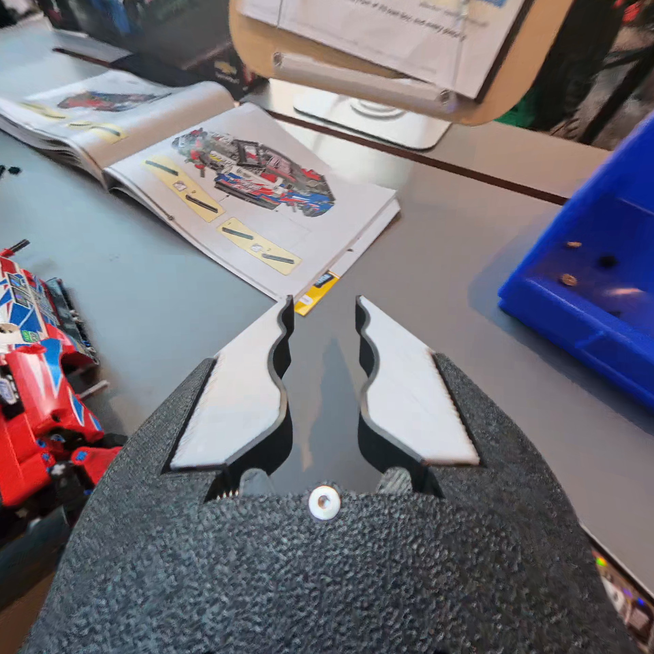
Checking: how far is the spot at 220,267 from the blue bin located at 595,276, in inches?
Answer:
13.9 inches
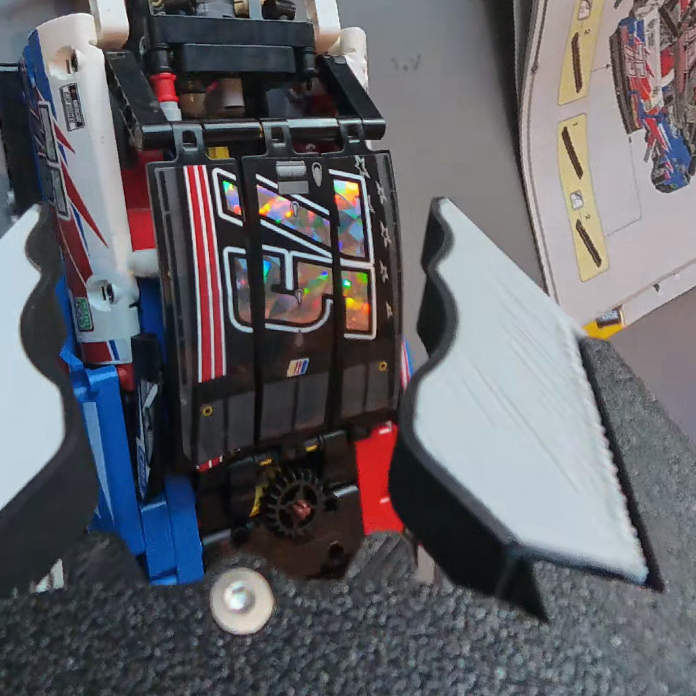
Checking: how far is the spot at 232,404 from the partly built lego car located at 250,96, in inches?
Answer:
3.7 inches
